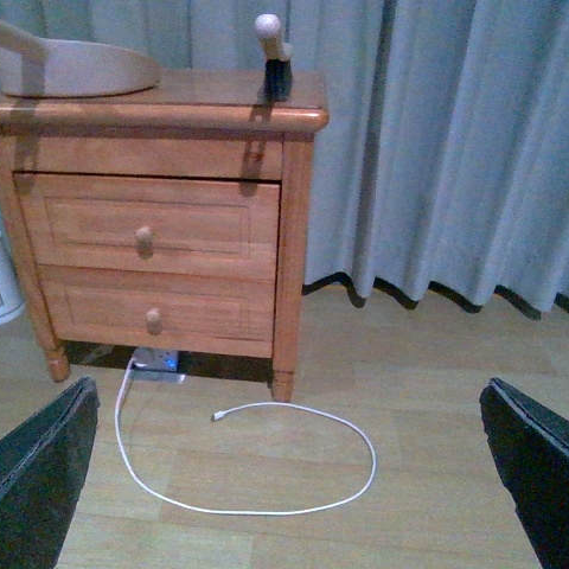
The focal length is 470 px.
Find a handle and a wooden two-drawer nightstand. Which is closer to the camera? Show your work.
Handle: pixel (267, 23), depth ≈ 50.8 cm
Wooden two-drawer nightstand: pixel (154, 204), depth ≈ 65.7 cm
Compare the depths: 50.8 < 65.7
Closer: handle
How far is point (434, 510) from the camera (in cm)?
69.9
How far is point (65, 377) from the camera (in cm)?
90.3
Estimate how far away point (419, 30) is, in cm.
80.9
